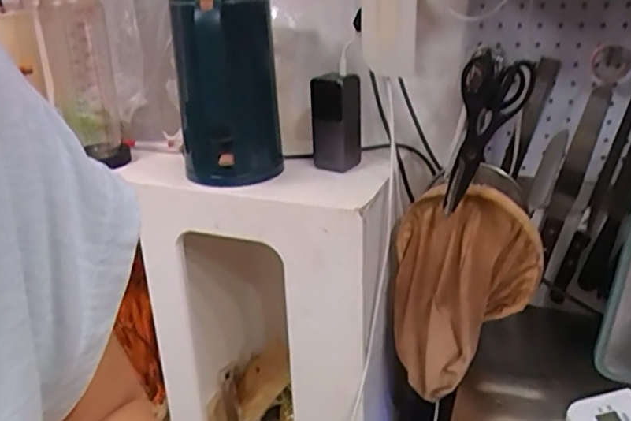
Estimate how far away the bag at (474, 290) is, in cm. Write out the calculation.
Edge pixels: (443, 183), (443, 397)
Physical size ~ 28.3 cm
Apparent size = 397 - 183 = 214 px
Focal length ~ 570 px
Depth = focal length * physical size / apparent size = 570 * 28.3 / 214 = 75.4 cm
